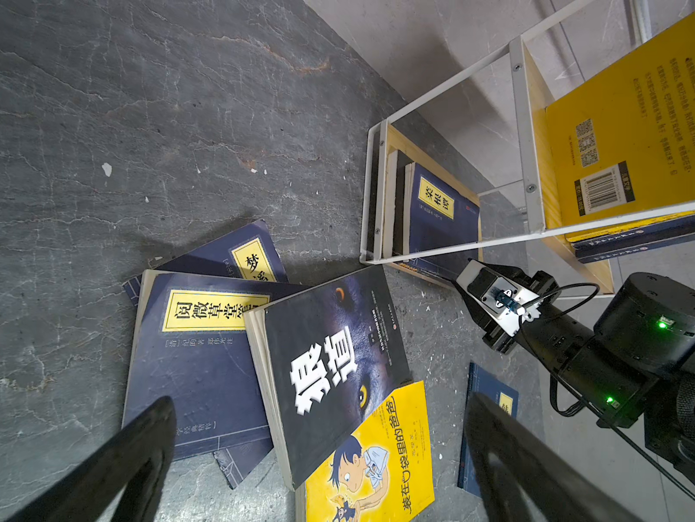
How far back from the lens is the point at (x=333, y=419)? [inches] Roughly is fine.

approximately 11 in

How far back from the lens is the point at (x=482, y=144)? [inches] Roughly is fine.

approximately 27 in

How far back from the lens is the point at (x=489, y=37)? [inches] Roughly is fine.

approximately 18 in

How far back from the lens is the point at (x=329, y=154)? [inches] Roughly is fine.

approximately 15 in

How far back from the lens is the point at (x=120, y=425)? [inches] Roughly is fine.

approximately 8 in

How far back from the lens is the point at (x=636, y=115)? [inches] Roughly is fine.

approximately 10 in

